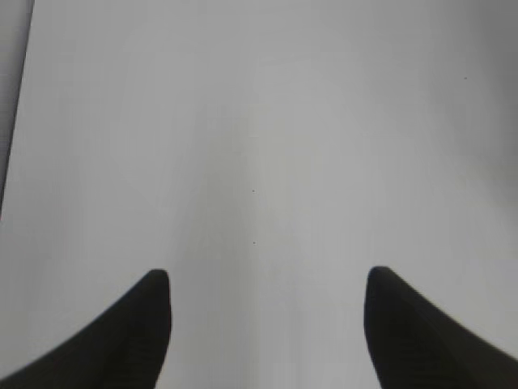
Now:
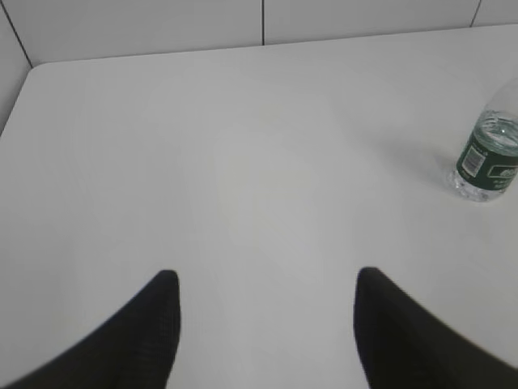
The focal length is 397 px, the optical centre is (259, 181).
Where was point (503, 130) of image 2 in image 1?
out of view
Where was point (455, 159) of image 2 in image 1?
out of view
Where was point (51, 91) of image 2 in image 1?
[65, 39]
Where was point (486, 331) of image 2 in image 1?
out of view
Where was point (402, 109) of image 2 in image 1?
[514, 95]
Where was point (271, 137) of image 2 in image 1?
[340, 135]
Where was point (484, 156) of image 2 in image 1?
out of view
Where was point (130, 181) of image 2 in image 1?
[174, 193]
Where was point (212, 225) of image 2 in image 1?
[269, 265]
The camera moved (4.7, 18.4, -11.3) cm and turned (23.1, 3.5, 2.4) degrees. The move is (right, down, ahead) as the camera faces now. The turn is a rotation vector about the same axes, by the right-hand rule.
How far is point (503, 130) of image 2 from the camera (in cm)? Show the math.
Match in image 1: out of view, so can't triangulate
Estimated depth: about 41.0 cm
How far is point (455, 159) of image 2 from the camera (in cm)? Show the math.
Match in image 1: out of view, so can't triangulate
Estimated depth: about 50.9 cm
